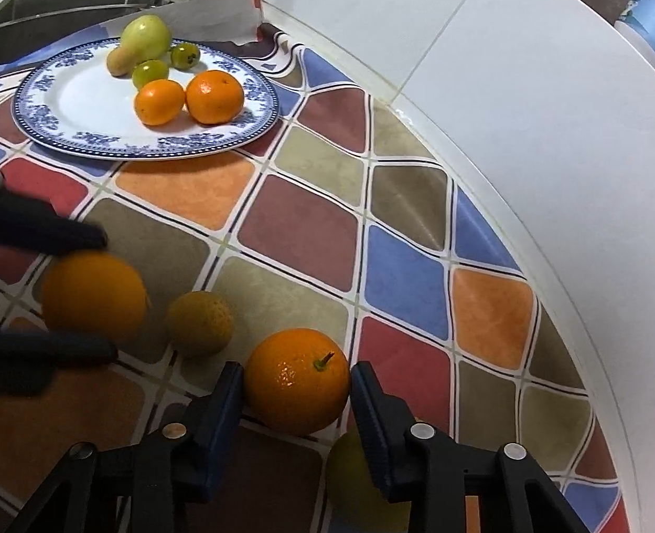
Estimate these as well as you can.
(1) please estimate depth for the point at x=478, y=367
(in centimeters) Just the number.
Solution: 19.9
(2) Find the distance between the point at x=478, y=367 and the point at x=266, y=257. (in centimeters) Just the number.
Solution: 15.8
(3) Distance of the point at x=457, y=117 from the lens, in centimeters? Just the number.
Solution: 24.1
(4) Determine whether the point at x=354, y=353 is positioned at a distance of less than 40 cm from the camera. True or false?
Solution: true
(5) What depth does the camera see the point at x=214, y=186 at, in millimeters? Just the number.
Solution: 176
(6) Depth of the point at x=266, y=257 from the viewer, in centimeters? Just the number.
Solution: 16.6
